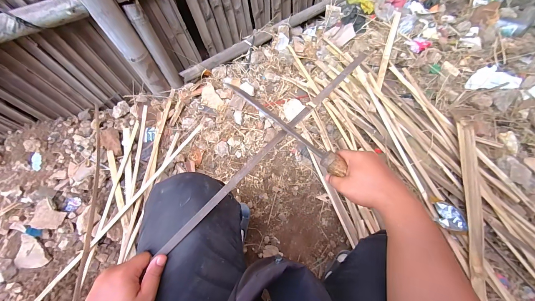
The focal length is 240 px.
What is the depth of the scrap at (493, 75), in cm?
89.5
